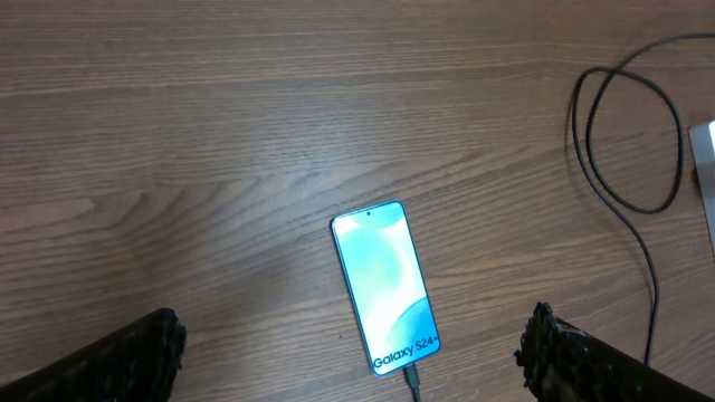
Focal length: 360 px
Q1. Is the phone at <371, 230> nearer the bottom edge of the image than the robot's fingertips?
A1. no

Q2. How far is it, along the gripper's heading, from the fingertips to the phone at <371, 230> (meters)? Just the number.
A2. 0.233

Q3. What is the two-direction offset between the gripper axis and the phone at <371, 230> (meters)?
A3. right by 0.013 and down by 0.107

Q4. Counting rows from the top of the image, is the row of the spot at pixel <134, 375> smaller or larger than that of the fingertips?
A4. larger

